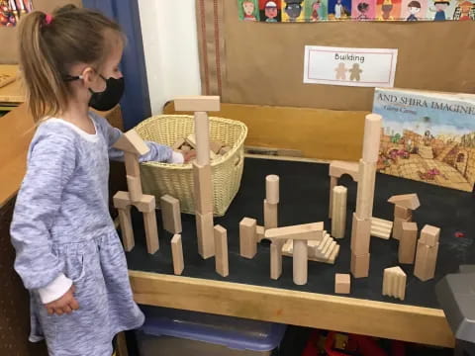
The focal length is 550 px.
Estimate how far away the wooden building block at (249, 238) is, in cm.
105.9
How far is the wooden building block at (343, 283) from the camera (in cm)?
97.6
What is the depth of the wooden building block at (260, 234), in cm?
112.2
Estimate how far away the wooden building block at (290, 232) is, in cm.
93.2
